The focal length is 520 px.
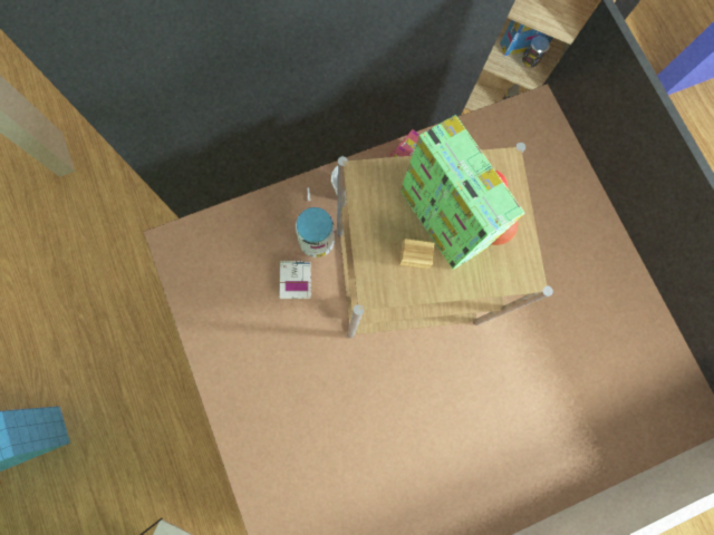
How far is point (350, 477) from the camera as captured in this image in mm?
1224

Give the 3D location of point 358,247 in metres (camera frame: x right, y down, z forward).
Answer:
(0.003, -0.033, 0.876)

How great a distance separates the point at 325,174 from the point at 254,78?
0.307 metres

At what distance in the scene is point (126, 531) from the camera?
6.588 ft

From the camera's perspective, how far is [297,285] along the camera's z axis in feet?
4.218

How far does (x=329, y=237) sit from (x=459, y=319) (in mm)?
386

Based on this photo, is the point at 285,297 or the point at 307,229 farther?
the point at 285,297

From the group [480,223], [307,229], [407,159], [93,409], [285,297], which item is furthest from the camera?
[93,409]

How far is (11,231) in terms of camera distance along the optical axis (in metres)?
2.243

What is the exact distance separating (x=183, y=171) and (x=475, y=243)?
122.1cm

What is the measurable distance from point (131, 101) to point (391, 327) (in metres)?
0.834

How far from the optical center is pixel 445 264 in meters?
0.876

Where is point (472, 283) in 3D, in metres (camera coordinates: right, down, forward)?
(0.193, 0.027, 0.871)

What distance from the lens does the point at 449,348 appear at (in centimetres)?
129.9

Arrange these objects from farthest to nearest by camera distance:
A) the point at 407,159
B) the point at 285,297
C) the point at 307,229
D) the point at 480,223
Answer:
the point at 285,297 > the point at 307,229 > the point at 407,159 > the point at 480,223

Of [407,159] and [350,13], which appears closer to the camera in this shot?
[407,159]

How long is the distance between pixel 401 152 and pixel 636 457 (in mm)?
942

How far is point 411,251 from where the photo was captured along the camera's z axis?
0.842m

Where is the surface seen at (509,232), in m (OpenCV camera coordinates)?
(0.243, -0.056, 0.833)

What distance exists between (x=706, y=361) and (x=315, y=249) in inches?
39.30

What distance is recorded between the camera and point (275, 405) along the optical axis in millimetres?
1252

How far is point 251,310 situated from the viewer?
1.299m
